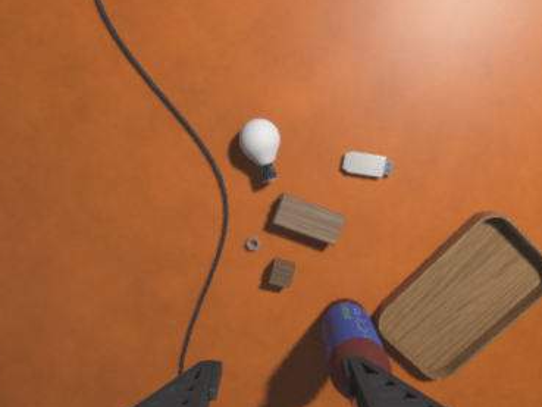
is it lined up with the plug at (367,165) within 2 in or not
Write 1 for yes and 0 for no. 0
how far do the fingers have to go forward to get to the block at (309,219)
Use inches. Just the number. 11.2
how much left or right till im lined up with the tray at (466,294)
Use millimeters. right 204
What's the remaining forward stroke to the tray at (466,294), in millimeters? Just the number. 300
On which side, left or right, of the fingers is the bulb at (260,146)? left
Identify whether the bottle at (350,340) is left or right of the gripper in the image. right
